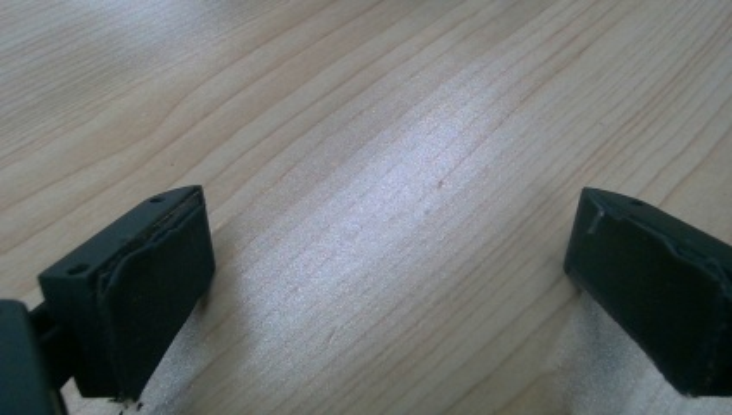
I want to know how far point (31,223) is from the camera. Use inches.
~4 inches
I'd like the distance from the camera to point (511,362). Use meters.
~0.09 meters
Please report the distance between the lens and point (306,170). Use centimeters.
~11 centimeters
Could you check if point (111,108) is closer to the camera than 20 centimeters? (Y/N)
Y
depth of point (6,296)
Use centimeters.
~9 centimeters
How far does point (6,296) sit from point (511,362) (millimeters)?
~126 millimeters
